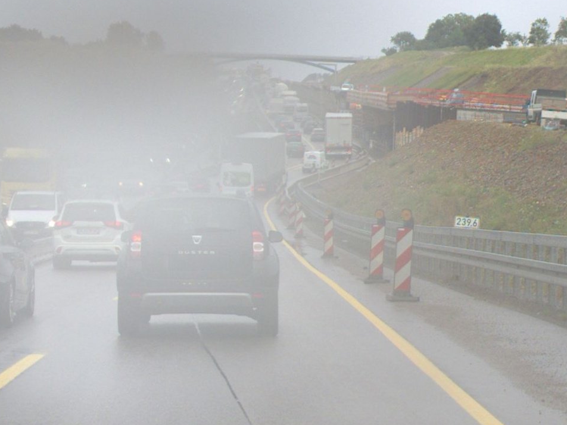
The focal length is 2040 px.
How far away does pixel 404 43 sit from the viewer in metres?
41.2

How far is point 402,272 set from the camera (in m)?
40.9

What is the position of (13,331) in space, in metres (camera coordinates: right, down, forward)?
(-3.09, 1.35, 23.38)

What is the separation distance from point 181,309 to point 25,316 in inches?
93.1

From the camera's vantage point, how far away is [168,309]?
72.1 feet

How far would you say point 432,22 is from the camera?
33012 millimetres

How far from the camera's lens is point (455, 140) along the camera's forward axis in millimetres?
41151

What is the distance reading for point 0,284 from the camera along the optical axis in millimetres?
23151

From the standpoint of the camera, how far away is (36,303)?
23.3 m

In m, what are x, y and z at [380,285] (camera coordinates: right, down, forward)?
(1.57, 1.18, 33.18)

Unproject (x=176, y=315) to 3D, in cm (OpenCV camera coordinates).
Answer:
(-115, 110, 2198)

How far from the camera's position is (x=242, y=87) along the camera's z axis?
21860mm

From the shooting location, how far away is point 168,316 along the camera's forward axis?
2193 centimetres
